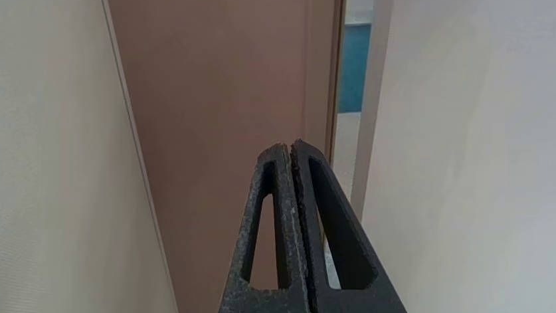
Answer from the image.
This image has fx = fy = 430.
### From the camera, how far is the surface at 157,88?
Around 658 mm.

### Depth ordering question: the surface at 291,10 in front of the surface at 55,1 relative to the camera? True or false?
false

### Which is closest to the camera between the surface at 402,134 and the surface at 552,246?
It's the surface at 402,134.

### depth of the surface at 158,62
Close to 640 mm.

